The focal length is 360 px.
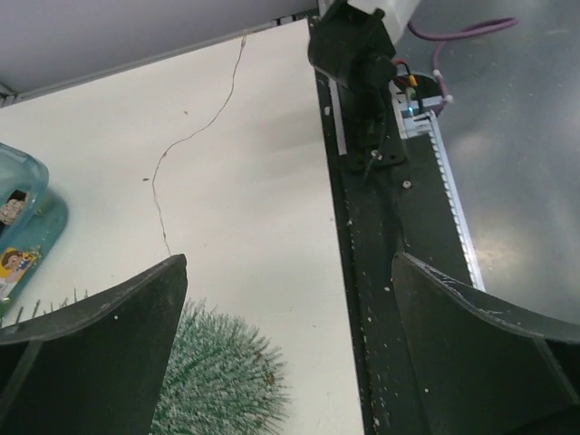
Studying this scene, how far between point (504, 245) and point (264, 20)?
1.911 feet

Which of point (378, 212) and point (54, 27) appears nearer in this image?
point (378, 212)

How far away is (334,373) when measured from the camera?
1.210 ft

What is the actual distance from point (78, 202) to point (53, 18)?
15.01 inches

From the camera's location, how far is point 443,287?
10.3 cm

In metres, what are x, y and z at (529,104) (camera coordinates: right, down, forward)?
(0.294, -0.144, 0.436)

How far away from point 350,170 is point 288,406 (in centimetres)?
28.5

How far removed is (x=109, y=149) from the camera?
0.603m

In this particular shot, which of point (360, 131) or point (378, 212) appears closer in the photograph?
point (378, 212)

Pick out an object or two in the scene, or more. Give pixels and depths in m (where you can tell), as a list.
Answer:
- teal tray [27, 213]: 0.477 m
- thin wire [169, 147]
- black rail [385, 272]: 0.396 m

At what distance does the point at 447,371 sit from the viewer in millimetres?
98

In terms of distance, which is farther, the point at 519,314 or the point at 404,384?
the point at 404,384

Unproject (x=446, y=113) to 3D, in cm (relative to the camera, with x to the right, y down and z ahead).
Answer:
(20.0, -13.9, 46.0)

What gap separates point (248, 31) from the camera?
0.661m

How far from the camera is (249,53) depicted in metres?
0.616

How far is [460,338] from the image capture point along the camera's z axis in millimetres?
90

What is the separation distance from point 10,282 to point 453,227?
593 millimetres

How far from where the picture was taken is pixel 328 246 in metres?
0.431
